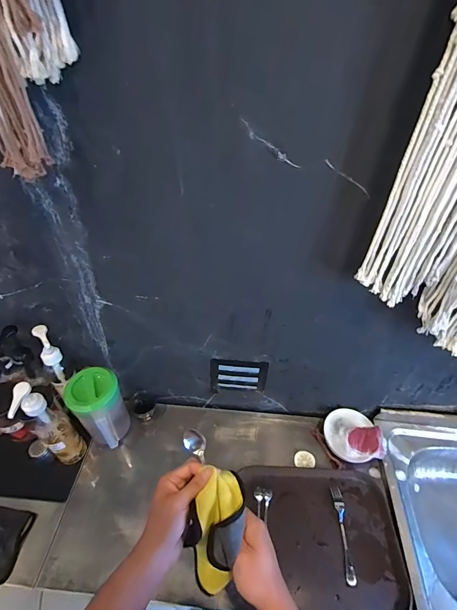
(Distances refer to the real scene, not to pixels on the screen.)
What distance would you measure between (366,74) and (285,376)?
26.33 inches

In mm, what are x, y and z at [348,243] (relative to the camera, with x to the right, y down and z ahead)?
(213, -109, 568)

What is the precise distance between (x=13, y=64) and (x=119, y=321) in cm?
51.8

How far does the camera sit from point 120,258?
64.2cm

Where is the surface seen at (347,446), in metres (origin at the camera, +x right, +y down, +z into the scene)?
(0.321, 0.381, 0.865)

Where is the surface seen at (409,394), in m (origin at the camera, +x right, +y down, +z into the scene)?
(0.491, 0.243, 0.868)

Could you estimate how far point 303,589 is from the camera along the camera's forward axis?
697 millimetres

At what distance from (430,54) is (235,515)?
64.0 cm

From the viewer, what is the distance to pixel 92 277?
2.210 ft

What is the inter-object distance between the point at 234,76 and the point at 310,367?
0.665 metres

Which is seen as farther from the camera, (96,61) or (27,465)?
(27,465)

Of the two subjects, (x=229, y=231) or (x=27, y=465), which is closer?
(x=229, y=231)

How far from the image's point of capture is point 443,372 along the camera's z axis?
30.96 inches

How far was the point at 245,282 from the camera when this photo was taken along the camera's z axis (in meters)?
0.643

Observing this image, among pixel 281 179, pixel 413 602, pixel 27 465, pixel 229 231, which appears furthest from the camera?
pixel 27 465

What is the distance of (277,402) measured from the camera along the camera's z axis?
966 mm

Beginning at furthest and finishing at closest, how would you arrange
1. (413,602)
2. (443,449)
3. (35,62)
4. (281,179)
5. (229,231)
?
(443,449), (413,602), (229,231), (281,179), (35,62)

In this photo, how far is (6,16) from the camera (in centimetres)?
35.3

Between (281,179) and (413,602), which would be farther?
(413,602)

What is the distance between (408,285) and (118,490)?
93.2 cm

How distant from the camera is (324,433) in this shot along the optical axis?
0.889m

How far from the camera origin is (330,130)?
455 mm

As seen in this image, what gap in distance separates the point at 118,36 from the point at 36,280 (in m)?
0.491
